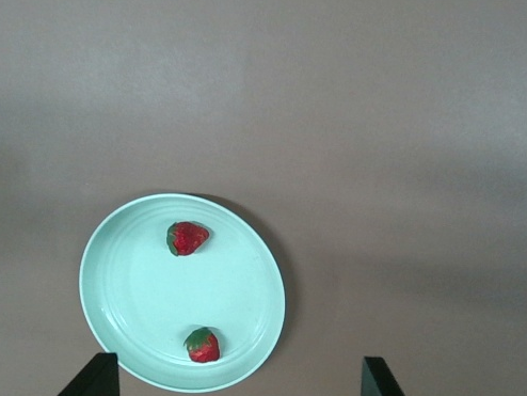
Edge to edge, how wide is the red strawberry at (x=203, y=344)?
2.9 centimetres
